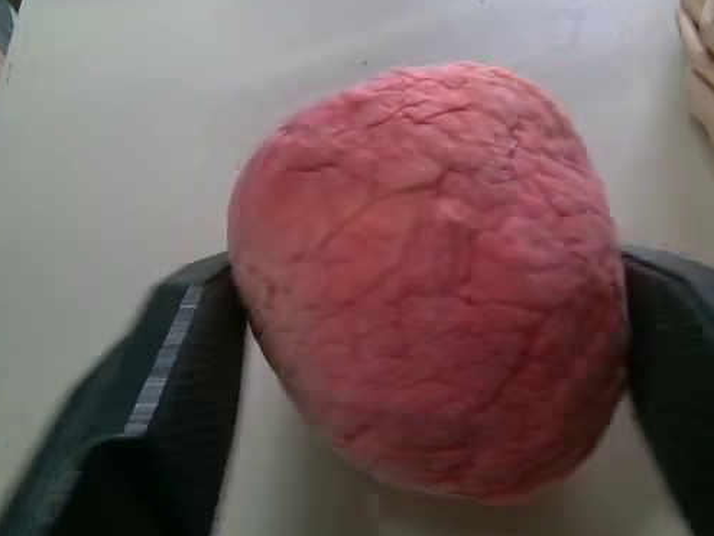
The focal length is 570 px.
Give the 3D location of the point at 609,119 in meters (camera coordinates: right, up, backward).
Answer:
(0.063, 0.037, -0.138)

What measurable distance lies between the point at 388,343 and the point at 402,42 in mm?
125

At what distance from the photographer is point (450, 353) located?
6.7 centimetres

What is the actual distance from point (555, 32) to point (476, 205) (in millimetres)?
117

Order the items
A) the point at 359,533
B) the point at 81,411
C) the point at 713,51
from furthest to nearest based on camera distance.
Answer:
the point at 713,51 > the point at 359,533 > the point at 81,411

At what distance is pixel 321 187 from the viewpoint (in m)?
0.075

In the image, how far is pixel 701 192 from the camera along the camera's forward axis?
0.122 metres

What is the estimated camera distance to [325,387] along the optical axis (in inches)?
2.82

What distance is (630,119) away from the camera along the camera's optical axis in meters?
0.137

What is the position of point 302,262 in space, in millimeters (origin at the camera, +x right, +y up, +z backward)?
(-7, 1, -73)

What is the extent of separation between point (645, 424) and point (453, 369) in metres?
0.035

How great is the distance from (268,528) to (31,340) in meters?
0.069

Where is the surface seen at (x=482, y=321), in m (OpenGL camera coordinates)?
(0.015, -0.006, -0.066)

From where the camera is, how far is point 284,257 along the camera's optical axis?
0.246 ft

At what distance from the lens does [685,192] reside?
0.122m

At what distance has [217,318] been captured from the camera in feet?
0.268

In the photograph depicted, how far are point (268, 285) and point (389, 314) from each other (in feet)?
0.060

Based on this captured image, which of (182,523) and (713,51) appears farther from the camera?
(713,51)

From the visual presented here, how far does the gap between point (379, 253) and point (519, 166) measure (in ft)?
0.074

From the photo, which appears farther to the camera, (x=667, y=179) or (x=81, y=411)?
(x=667, y=179)

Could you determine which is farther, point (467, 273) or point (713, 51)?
point (713, 51)

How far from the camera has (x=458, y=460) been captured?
6.9 centimetres

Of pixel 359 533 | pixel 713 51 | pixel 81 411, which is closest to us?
pixel 81 411
